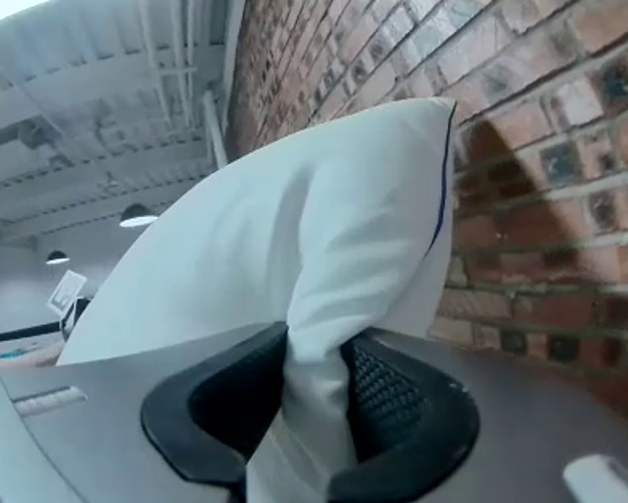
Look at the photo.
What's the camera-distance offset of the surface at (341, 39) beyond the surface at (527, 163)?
18.9 centimetres
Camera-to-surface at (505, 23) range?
16.6 centimetres
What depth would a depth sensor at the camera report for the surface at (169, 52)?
144.9 centimetres
